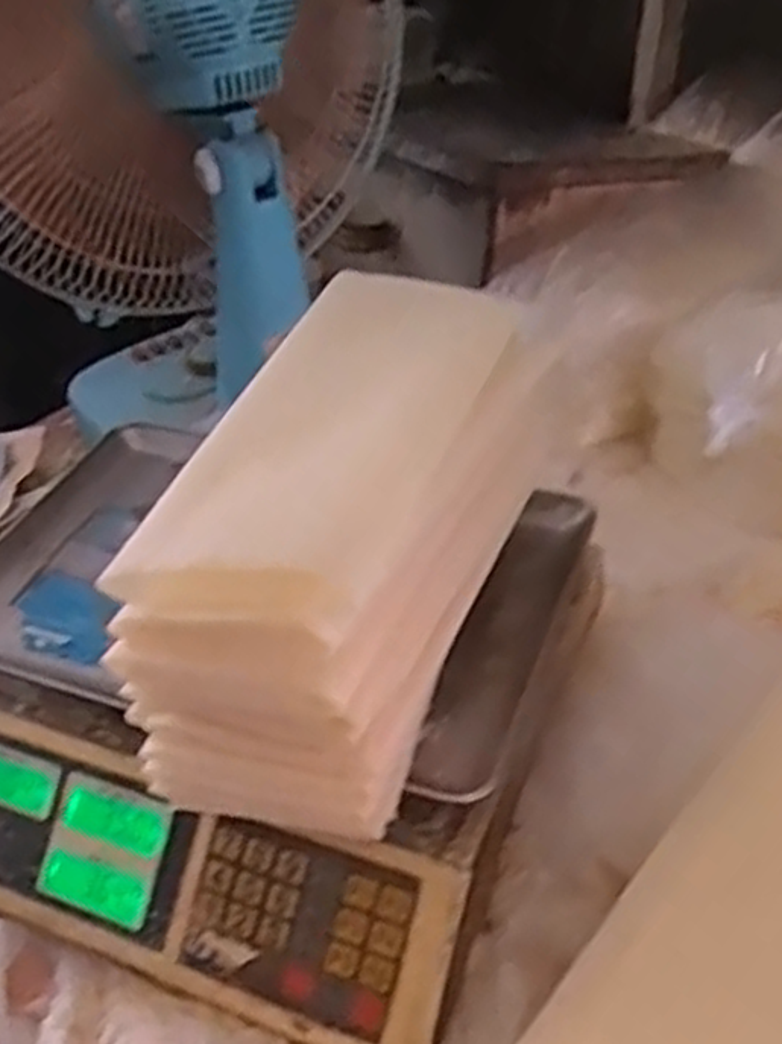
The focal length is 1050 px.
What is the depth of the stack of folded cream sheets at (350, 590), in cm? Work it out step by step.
Endpoints: (425, 279), (197, 811)
Real span ≈ 27.7 cm
Apparent span = √((425 - 197)² + (811 - 279)²) = 579 px
Distance = focal length × real span / apparent span = 1050 × 27.7 / 579 = 50.2 cm
